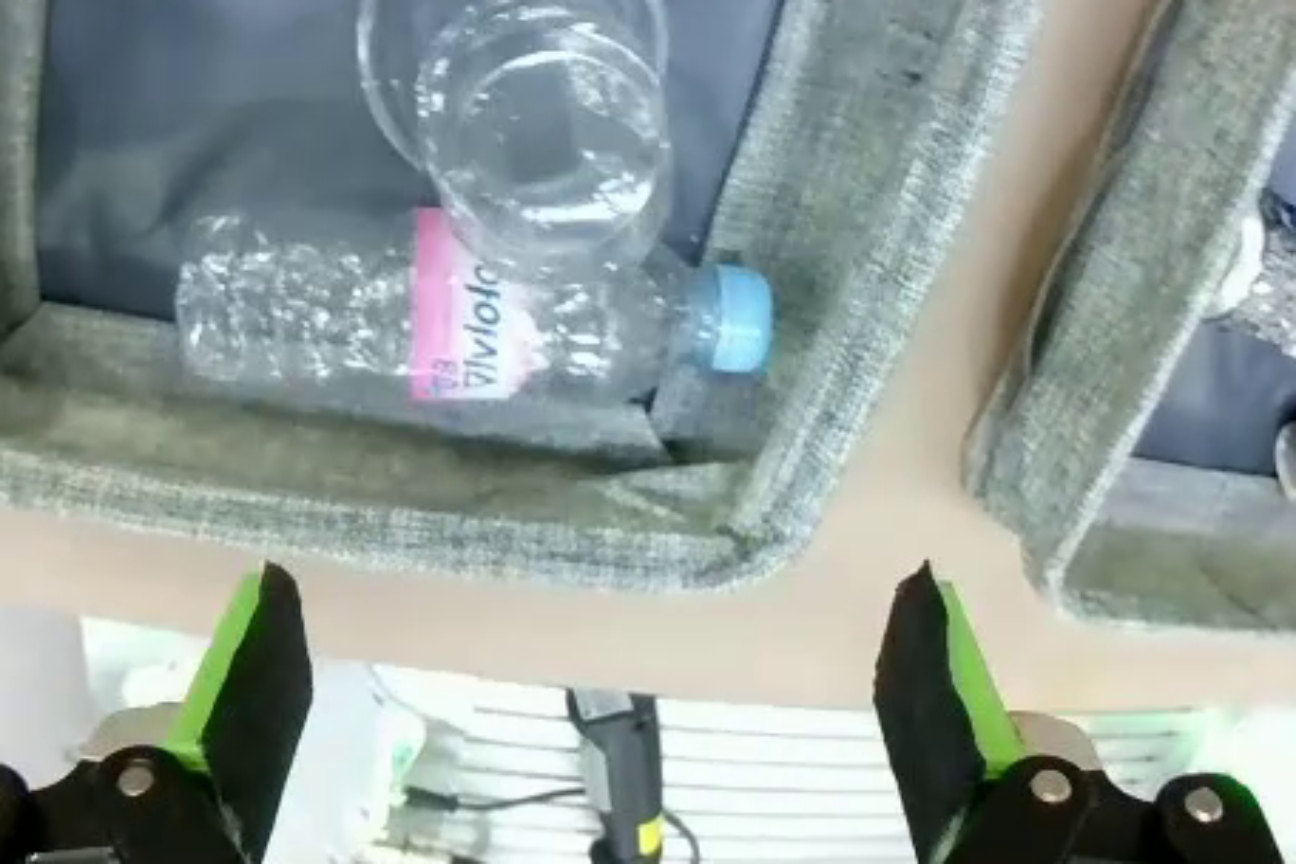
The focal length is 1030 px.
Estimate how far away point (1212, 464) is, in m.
0.379
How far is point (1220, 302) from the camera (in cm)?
29.1
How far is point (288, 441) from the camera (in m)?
0.325
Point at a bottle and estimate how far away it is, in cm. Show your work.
Position in the image: (299, 302)
Endpoints: (177, 305), (768, 305)
Apparent size = 768 - 177 = 591 px
Physical size: about 16.9 cm
Distance = focal length * physical size / apparent size = 1030 * 16.9 / 591 = 29.5 cm
